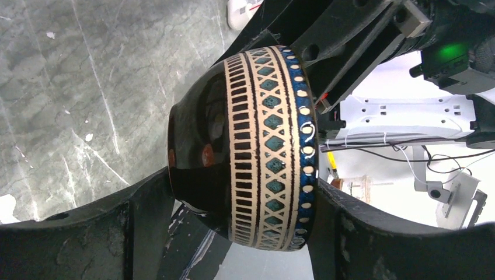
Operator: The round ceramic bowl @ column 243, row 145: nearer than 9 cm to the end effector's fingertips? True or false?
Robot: true
